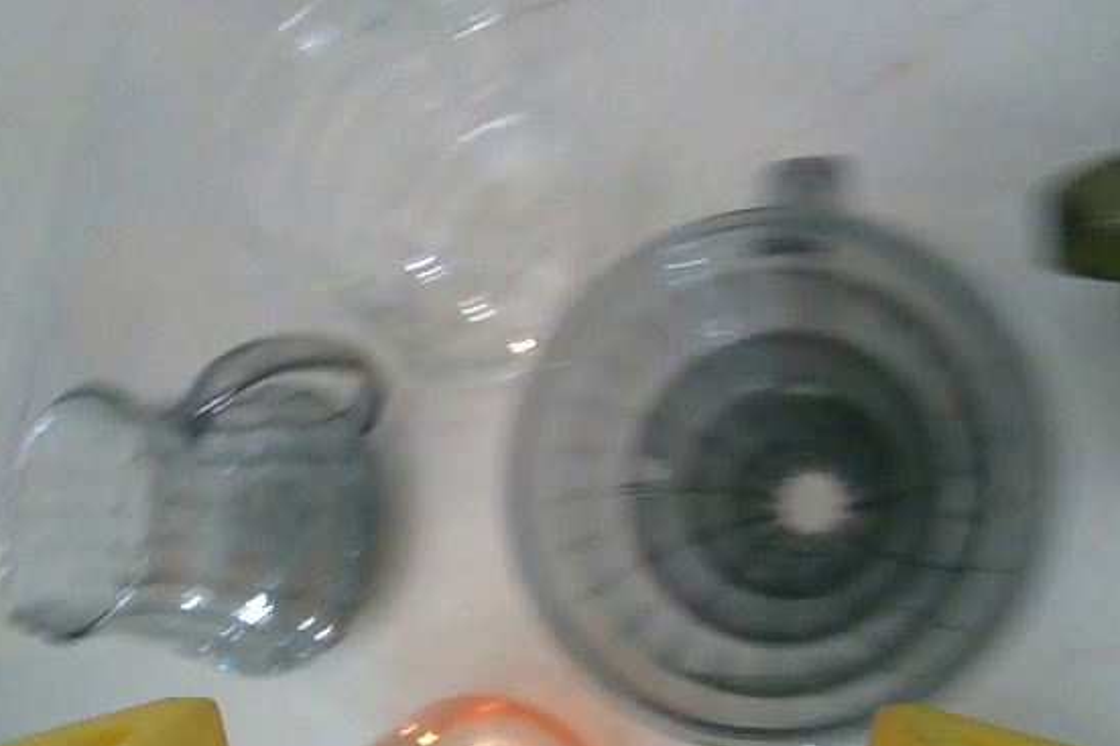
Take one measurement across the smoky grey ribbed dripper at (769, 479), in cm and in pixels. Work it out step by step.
Real size ≈ 10.3 cm
Endpoints: (541, 615), (1010, 336)
Size in pixels = √((1010 − 541)² + (615 − 336)²) = 546 px
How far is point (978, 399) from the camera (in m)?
0.14
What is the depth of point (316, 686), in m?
0.30
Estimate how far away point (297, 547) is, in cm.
25.6
